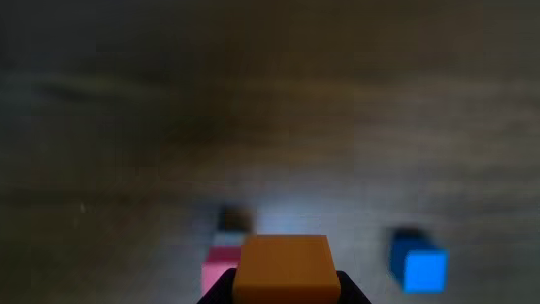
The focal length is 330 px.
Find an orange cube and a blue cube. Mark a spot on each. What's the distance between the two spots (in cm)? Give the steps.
Orange cube: at (285, 283), depth ≈ 8.4 cm
Blue cube: at (417, 260), depth ≈ 20.2 cm
Offset across the image ≈ 8.7 cm
Depth offset = 20.2 − 8.4 = 11.8 cm
Straight-line distance = √(offset across the image² + depth offset²) = √(8.7² + 11.8²) = 14.7 cm
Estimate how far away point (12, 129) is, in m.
0.203
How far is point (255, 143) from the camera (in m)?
0.212
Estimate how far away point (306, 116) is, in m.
0.212
